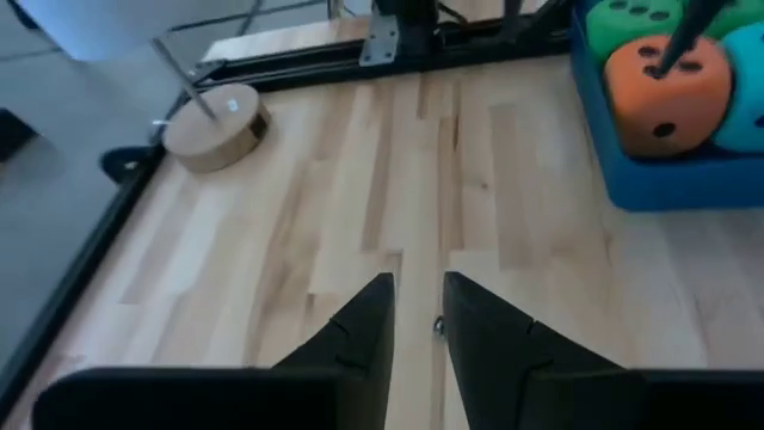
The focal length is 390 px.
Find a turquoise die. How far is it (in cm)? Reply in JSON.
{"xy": [745, 72], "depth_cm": 30.1}
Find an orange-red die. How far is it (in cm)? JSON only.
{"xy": [663, 88], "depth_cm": 30.9}
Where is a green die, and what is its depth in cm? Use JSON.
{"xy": [627, 18], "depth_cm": 36.5}
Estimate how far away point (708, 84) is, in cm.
30.1
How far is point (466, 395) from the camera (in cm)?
8.7
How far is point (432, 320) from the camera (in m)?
0.323
